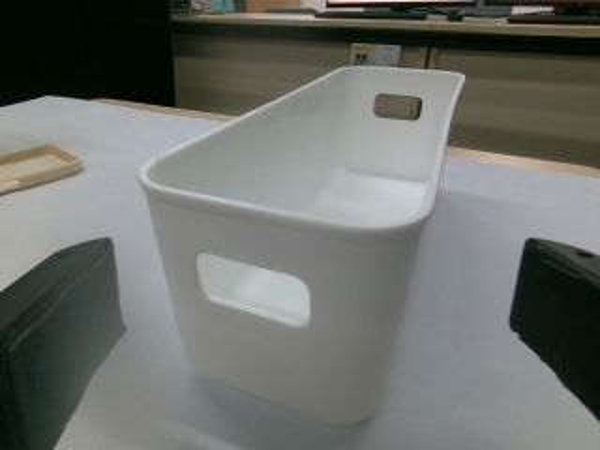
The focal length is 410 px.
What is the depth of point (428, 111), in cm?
33.7
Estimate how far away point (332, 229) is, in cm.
10.9
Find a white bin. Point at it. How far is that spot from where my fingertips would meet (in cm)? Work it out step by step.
Where the fingertips would meet: at (309, 248), depth ≈ 11.2 cm
White bin: at (293, 197), depth ≈ 29.2 cm
Forward = object depth - fingertip depth = 29.2 - 11.2 = 18.0 cm
Right of the fingertips ≈ 0.3 cm
Down from the fingertips ≈ -2.5 cm
Total distance = √(forward² + right² + down²) = √(18.0² + 0.3² + (-2.5)²) = 18.2 cm
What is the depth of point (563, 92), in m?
1.27
